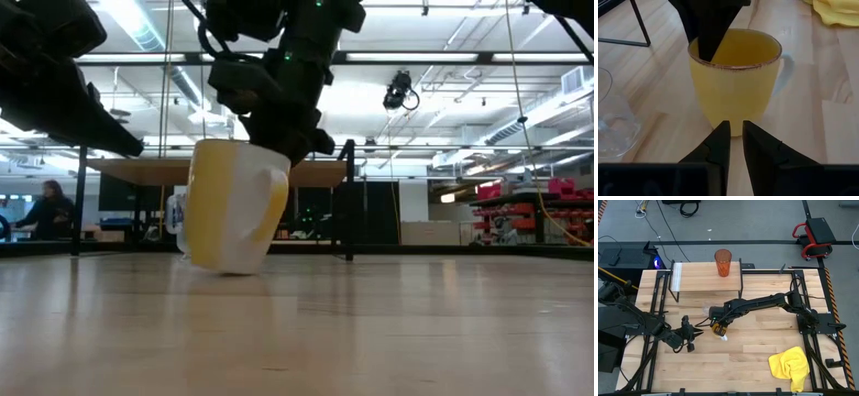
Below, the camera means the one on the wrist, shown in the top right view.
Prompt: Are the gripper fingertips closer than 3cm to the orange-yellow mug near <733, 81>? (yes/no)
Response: No.

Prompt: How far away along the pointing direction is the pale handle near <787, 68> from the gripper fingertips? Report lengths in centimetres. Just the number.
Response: 19.8

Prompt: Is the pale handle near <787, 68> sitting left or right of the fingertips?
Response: right

